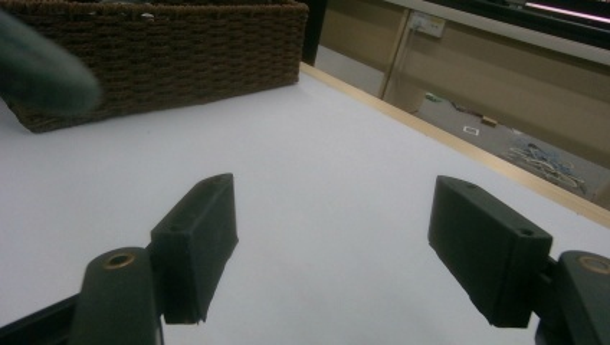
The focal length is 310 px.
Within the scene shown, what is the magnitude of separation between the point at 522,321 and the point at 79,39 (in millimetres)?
402

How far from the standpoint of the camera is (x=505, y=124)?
1.444 meters

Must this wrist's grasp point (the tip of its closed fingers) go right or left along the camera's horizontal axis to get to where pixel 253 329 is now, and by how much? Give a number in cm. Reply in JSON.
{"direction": "left", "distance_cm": 4.1}

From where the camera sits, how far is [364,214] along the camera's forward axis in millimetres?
302

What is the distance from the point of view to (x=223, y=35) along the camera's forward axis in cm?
40.7

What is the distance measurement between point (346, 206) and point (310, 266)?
8.4cm

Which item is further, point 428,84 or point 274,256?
point 428,84

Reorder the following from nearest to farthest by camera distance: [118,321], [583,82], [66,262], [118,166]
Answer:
[118,321] < [66,262] < [118,166] < [583,82]

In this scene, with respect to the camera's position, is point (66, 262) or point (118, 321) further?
point (66, 262)

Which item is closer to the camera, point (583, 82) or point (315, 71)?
point (315, 71)

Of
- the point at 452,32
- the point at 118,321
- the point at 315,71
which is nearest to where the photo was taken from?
the point at 118,321

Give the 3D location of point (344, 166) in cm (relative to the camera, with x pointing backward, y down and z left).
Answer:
(-36.4, -0.7, -4.6)

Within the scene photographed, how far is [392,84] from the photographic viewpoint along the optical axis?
5.743ft

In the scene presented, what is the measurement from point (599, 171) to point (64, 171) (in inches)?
92.11

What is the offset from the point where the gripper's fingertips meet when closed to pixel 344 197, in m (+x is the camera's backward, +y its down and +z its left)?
(-0.206, 0.019, -0.032)

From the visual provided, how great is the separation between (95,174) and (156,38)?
17.0 cm

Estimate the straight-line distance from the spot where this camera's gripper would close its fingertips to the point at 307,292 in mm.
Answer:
139

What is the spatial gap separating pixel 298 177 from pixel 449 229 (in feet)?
0.807

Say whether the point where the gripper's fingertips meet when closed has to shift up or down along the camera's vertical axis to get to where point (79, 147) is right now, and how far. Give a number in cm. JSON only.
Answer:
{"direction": "up", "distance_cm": 3.2}

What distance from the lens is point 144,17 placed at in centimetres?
33.7

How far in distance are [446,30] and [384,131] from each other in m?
1.308

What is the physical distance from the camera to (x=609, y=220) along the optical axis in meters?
0.399

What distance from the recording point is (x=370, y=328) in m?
0.211

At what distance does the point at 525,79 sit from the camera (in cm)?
132.9

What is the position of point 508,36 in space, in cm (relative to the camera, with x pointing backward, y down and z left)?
(-129.0, -56.5, -84.8)

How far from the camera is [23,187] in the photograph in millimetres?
264

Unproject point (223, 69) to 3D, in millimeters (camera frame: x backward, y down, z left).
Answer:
(-430, -142, 111)
